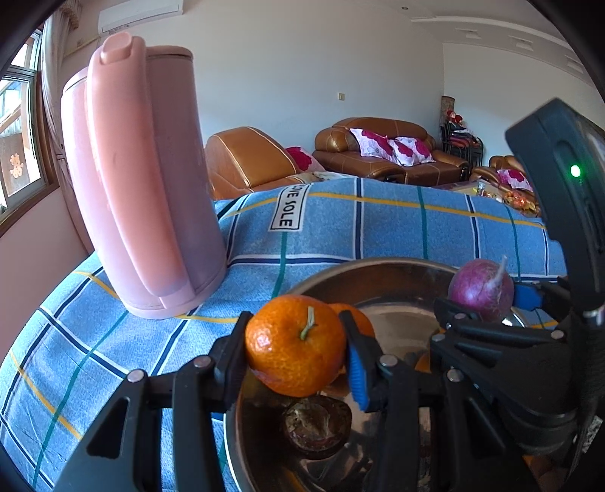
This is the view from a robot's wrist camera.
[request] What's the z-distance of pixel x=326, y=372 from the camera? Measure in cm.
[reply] 8 cm
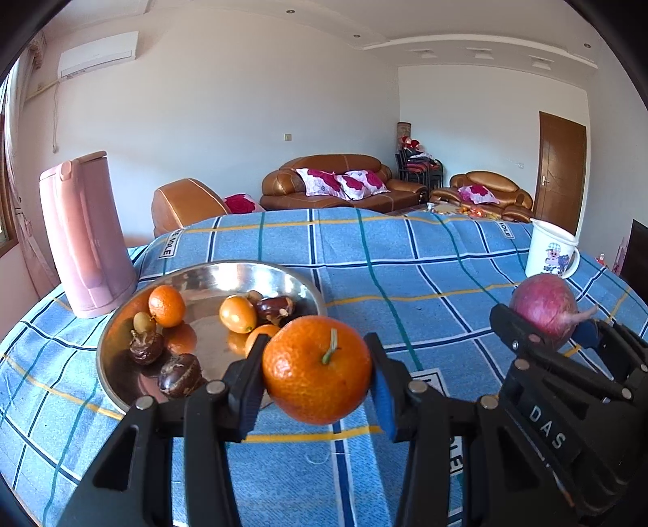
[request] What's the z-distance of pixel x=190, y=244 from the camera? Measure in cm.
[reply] 35 cm
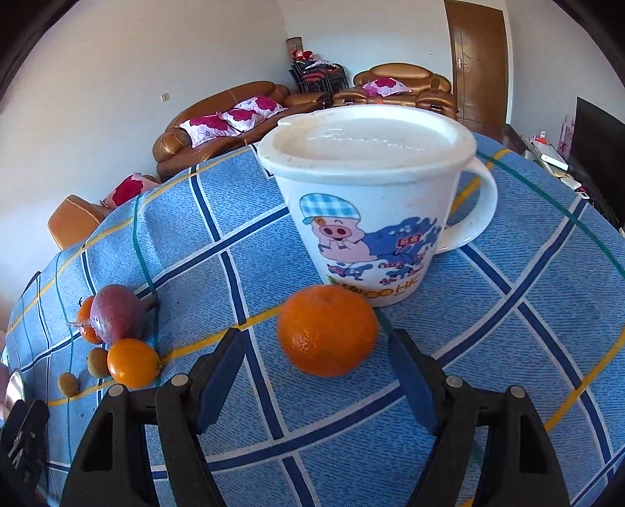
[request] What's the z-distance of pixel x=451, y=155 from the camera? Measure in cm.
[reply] 7 cm
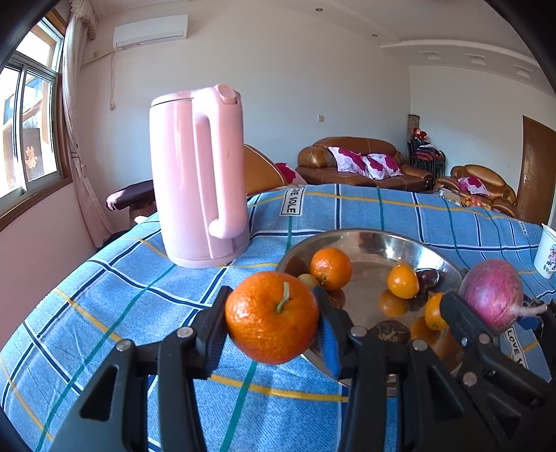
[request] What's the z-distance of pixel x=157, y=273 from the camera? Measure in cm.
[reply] 26 cm
